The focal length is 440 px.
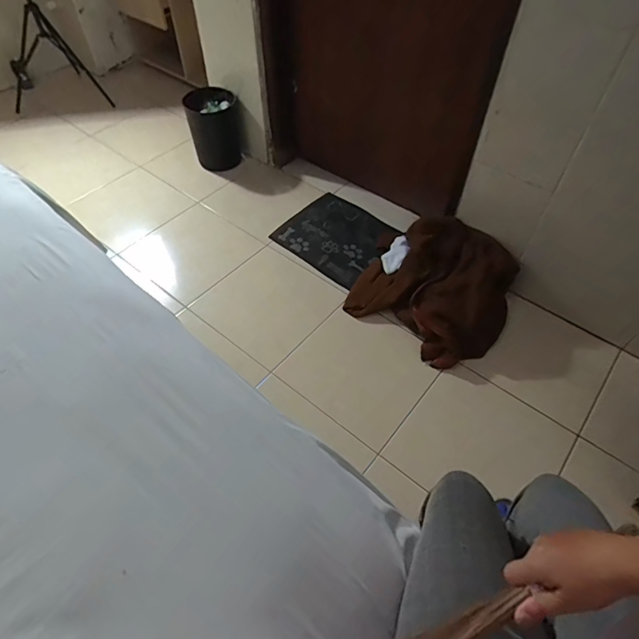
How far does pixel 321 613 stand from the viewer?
0.525 metres

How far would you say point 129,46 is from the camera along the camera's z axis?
227.6 centimetres

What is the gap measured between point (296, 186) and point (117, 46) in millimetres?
1353

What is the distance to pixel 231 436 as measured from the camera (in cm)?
62.6

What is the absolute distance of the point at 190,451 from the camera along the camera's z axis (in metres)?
0.610

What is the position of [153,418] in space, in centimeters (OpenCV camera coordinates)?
(-24.2, 14.4, 64.1)

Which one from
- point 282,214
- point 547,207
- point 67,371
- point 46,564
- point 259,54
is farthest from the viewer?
point 282,214

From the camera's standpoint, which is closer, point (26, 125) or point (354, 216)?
point (354, 216)

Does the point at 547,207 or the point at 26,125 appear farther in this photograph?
the point at 26,125

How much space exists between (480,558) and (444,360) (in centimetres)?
80.6

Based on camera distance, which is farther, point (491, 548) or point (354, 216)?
point (354, 216)

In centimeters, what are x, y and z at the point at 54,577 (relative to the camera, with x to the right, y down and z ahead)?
(-32.0, 31.2, 53.3)

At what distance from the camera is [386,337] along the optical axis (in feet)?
4.469

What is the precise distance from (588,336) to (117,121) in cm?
228.5

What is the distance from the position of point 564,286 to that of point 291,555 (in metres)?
1.267

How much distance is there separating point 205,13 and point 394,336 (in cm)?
134.5

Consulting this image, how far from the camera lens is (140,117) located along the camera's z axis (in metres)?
2.207

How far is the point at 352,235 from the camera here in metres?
1.590

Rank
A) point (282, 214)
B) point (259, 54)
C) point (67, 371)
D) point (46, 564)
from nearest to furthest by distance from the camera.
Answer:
point (46, 564) → point (67, 371) → point (259, 54) → point (282, 214)

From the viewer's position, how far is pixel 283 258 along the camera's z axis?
1.558 m

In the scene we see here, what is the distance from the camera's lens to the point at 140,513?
1.866 ft

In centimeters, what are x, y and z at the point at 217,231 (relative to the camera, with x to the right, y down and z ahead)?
(-41.7, -35.8, 180.1)

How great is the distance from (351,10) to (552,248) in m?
0.981
